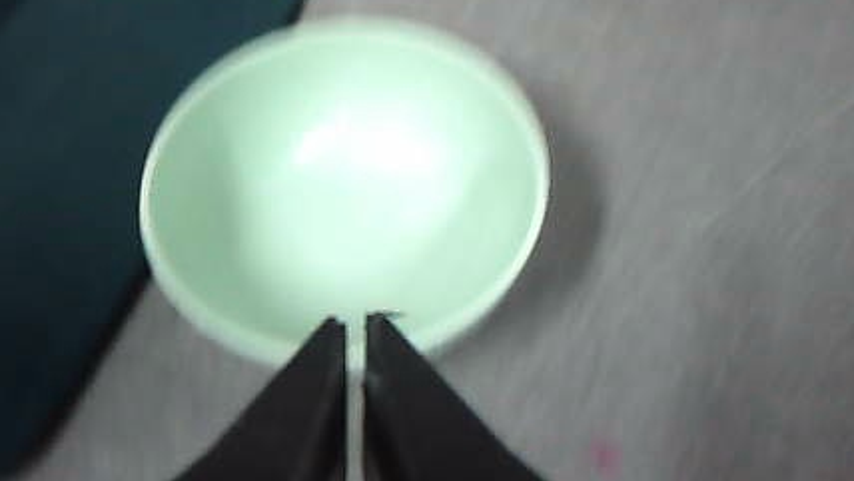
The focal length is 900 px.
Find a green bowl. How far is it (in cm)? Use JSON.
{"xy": [350, 170], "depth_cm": 37.6}
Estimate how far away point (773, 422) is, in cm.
29.4
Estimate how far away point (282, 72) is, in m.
0.359
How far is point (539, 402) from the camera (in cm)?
30.7
